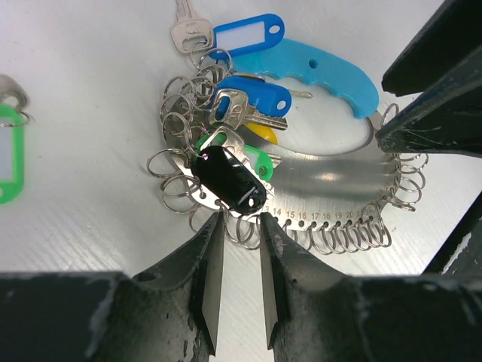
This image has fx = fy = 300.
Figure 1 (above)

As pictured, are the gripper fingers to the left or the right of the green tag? Right
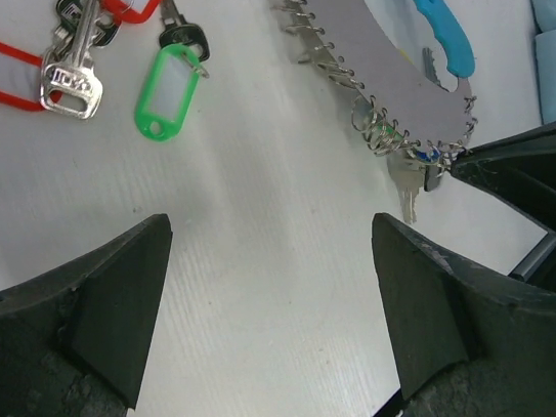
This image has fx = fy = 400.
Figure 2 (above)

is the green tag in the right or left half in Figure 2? Left
